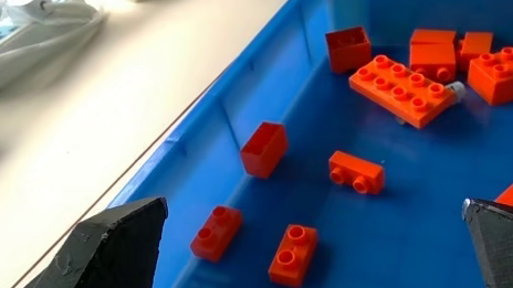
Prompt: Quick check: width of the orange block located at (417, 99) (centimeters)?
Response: 2.7

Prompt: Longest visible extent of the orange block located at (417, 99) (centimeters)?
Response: 5.7

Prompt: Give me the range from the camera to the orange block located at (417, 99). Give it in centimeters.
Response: 25.5

